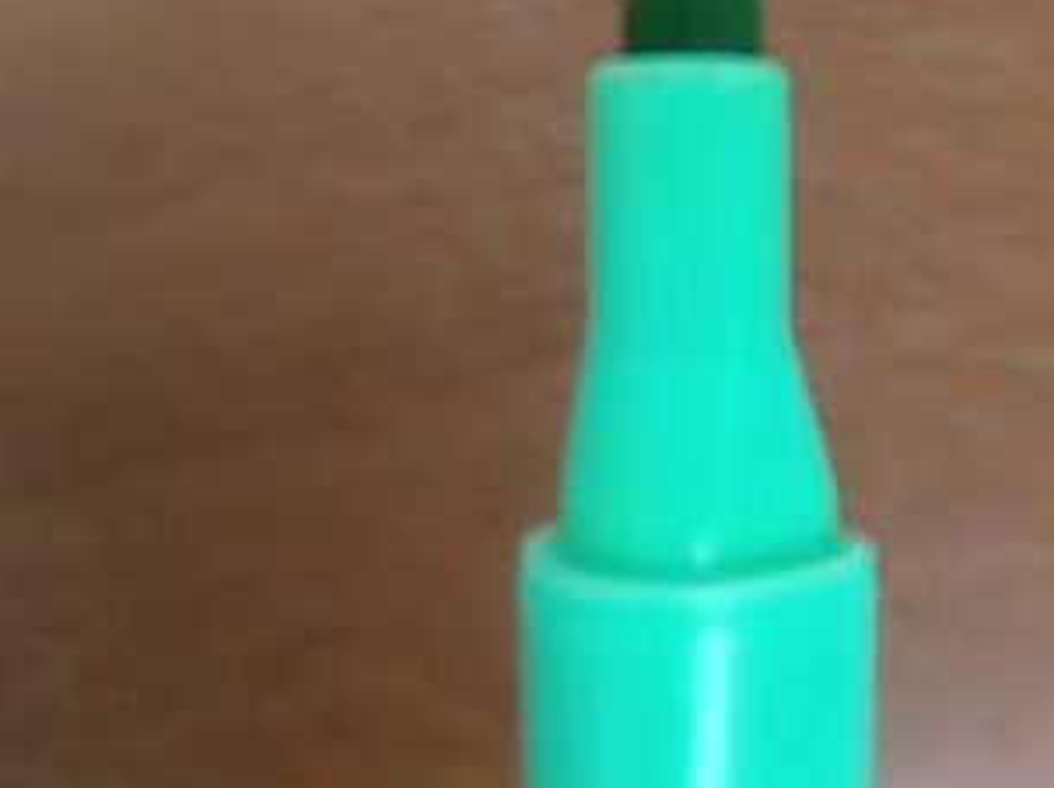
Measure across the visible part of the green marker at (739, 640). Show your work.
Actual span: about 1.3 cm
Endpoints: (523, 640), (873, 640)
Span in pixels = 873 - 523 = 350 px
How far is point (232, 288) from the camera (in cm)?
16.3
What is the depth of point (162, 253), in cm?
16.2
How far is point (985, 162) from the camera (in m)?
0.18
